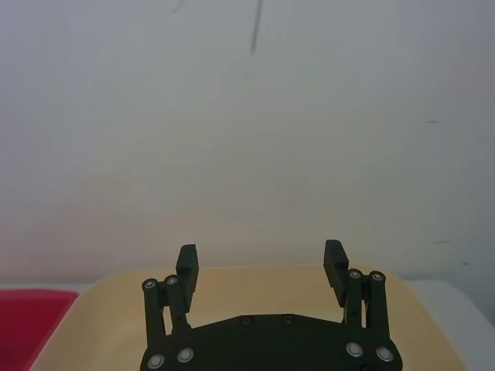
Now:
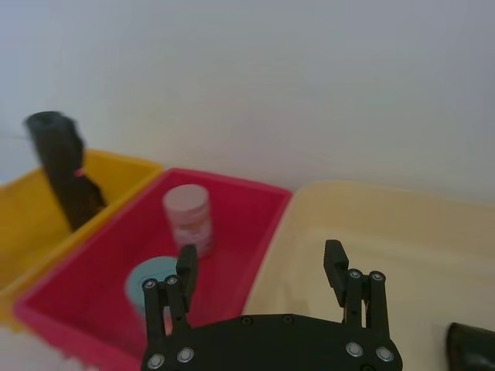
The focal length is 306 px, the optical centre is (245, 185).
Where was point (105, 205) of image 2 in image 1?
out of view
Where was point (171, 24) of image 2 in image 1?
out of view
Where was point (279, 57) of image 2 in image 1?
[43, 156]
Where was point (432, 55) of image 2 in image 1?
[181, 146]
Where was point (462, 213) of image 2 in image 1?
[248, 280]
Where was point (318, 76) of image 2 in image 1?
[89, 171]
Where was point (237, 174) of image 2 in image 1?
[40, 276]
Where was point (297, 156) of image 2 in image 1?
[97, 248]
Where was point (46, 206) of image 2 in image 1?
out of view
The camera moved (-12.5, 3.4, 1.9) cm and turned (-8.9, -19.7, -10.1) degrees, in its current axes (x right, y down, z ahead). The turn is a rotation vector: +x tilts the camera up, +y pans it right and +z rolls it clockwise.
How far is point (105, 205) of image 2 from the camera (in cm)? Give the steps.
Same point in image 1: out of view, so can't triangulate
Estimated depth ≈ 44.8 cm
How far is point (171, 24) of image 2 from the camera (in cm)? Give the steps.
Same point in image 1: out of view, so can't triangulate
Estimated depth ≈ 38.3 cm
